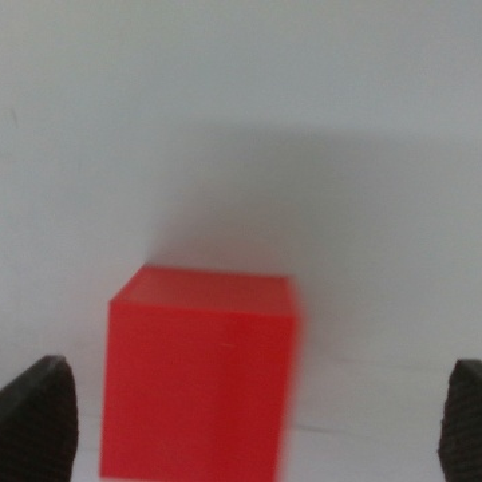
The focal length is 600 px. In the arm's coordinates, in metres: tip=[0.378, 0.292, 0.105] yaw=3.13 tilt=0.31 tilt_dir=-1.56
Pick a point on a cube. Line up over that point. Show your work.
Cube: at (198, 388)
Going straight down, the gripper lands at: (249, 362)
Gap right in the image ≈ -0.014 m
Gap up in the image ≈ -0.006 m
Image right, in the arm's axes = (cos(yaw), sin(yaw)) = (cos(3.13), sin(3.13)) = (-1.000, 0.012)
Image up, in the arm's axes = (-sin(yaw), cos(yaw)) = (-0.012, -1.000)
Move = gap right * image right + gap up * image up = -0.014 * (-1.000, 0.012) + (-0.006) * (-0.012, -1.000) = (0.014, 0.006) m
New position = tip + move = (0.378, 0.292) + (0.014, 0.006) = (0.392, 0.298) m
Length of the move = sqrt(0.014^2 + 0.006^2) = 0.015 m
Lined up before moving (within 0.02 m)? 0.015 < 0.02, so yes
